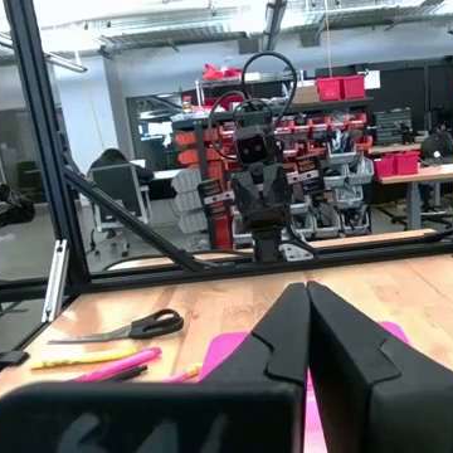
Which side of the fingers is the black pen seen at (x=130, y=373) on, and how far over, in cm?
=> left: 16.7
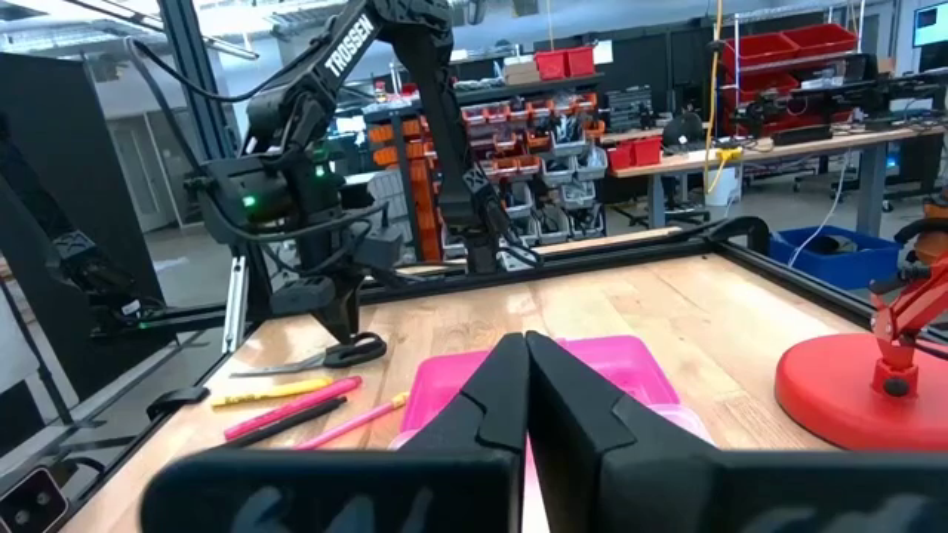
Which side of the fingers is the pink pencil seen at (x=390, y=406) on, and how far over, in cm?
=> left: 9.3
